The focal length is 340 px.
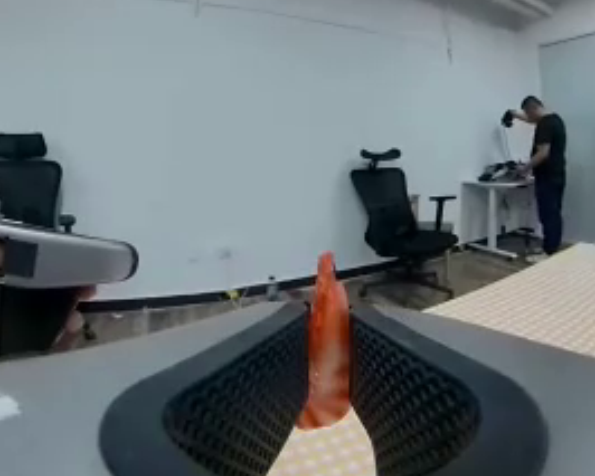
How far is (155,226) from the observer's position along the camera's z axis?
220.2 centimetres

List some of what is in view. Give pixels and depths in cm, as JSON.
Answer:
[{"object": "slim orange shrimp", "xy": [325, 347], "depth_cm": 11.7}]

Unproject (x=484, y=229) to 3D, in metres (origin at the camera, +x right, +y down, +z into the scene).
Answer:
(1.987, -0.009, 3.376)

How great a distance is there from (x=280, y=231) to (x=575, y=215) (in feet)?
10.43

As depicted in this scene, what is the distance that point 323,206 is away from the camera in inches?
102.72

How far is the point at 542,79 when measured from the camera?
3.04 metres

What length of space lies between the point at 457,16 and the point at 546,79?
1.37 meters

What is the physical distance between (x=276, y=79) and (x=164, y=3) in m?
0.96

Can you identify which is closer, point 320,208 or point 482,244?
point 320,208

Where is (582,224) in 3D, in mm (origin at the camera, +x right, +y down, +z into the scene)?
(3043, 57, 3002)

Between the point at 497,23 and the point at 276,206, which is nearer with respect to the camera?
the point at 276,206

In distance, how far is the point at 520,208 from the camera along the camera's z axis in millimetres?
3202

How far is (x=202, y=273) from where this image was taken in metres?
2.40

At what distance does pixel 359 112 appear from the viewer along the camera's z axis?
254.8cm

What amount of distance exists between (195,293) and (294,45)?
1934 mm

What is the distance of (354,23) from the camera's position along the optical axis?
2.36 metres

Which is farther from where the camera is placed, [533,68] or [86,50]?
[533,68]

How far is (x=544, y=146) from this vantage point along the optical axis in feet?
7.76
